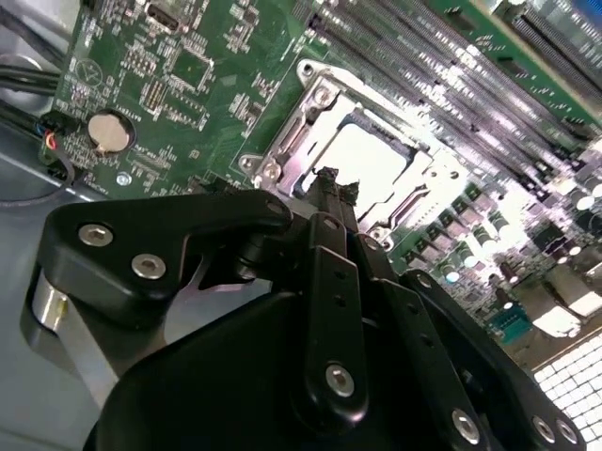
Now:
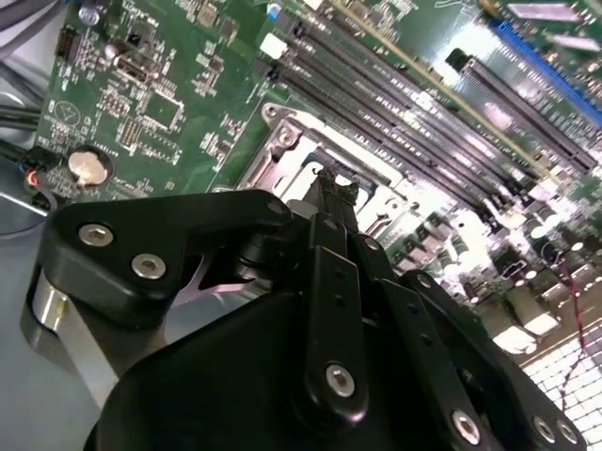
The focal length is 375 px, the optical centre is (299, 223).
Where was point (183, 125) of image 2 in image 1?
[212, 85]
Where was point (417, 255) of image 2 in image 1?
[454, 230]
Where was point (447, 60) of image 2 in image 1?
[496, 11]
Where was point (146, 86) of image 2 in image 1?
[175, 42]
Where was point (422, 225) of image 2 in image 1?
[460, 197]
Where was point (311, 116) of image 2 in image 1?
[350, 74]
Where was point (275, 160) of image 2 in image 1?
[309, 123]
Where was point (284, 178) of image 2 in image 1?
[318, 143]
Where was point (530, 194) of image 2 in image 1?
[579, 158]
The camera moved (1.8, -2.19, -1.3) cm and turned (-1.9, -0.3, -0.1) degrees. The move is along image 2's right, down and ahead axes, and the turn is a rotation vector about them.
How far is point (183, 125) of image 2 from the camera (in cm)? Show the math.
Same point in image 1: (212, 85)
Lens distortion: small
With the camera's turn undone = (212, 85) rotated by (1.9, 0.3, 0.1) degrees = (213, 71)
Shift in y = 71 - 125 = -54 px
Pixels from centre = 71 - 223 = -152 px
Depth = (focal length * move down - pixels from centre * move ahead) / shift = (375 * (-2.19) - (-152) * (-1.3)) / (-54) = (-821.25 - 197.6) / (-54) = -1018.85 / (-54) = 18.9 cm
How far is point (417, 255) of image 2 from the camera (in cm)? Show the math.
Same point in image 1: (454, 230)
Lens distortion: small
With the camera's turn undone = (454, 230) rotated by (1.9, 0.3, 0.1) degrees = (456, 218)
Shift in x = 456 - 417 = 39 px
Pixels from centre = 456 - 299 = 157 px
Depth = (focal length * move right - pixels from centre * move ahead) / shift = (375 * 1.8 - 157 * (-1.3)) / 39 = (675 - (-204.1)) / 39 = 879.1 / 39 = 22.5 cm
